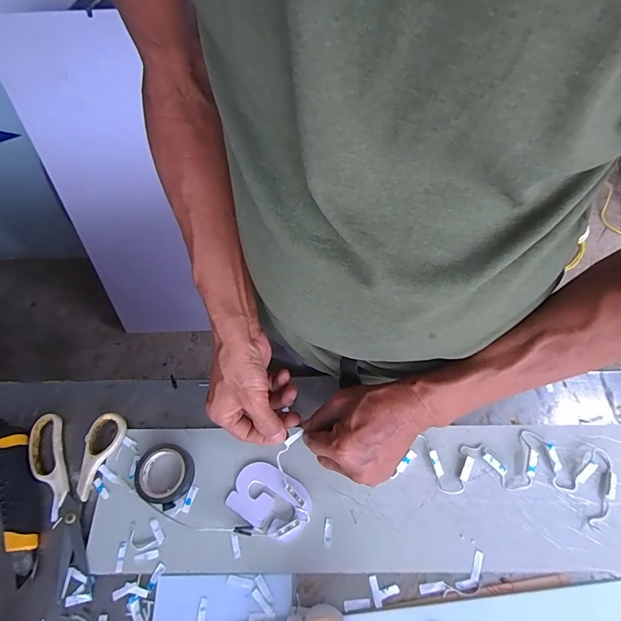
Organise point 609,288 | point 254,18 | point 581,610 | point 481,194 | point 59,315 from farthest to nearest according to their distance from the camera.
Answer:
point 59,315 > point 581,610 > point 609,288 > point 481,194 > point 254,18

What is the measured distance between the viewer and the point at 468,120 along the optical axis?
0.182m

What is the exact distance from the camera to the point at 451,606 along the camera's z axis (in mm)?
356

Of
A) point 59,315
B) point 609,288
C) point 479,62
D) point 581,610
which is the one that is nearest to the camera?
point 479,62

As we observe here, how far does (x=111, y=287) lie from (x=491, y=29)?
1.208m

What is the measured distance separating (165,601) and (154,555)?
1.62 inches

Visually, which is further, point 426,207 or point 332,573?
point 332,573

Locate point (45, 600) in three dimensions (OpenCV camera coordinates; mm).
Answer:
(-259, 284, 369)

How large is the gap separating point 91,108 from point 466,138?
997 mm

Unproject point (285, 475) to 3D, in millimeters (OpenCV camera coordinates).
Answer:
(-27, 176, 405)

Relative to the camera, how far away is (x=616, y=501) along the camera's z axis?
385 mm

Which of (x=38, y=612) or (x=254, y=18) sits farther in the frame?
(x=38, y=612)

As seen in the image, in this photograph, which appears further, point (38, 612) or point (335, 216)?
point (38, 612)

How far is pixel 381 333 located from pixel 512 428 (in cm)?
25.6

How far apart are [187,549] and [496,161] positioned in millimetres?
430

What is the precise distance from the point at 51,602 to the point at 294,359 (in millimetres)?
339

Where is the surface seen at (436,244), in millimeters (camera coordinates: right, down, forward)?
(82, -43, 246)

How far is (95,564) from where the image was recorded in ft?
1.249

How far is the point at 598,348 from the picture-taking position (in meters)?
0.286

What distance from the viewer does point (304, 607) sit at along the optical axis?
0.360 m

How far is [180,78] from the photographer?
0.322 m

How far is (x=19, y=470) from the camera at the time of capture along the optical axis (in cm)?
41.5

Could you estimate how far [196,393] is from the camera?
0.467 metres
